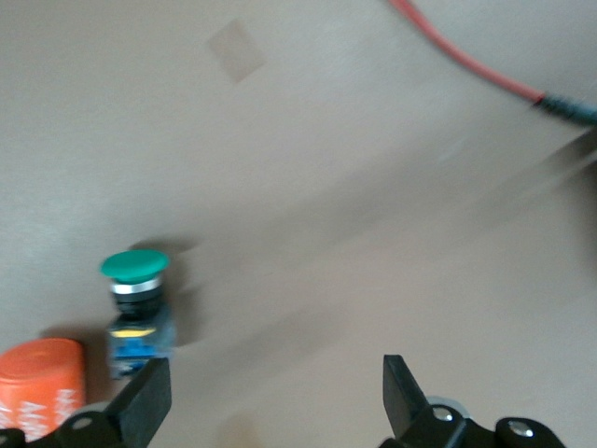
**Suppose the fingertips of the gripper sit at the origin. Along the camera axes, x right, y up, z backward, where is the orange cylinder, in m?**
-0.150, -0.034, -0.058

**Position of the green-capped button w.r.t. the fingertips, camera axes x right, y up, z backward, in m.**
-0.091, 0.039, -0.051

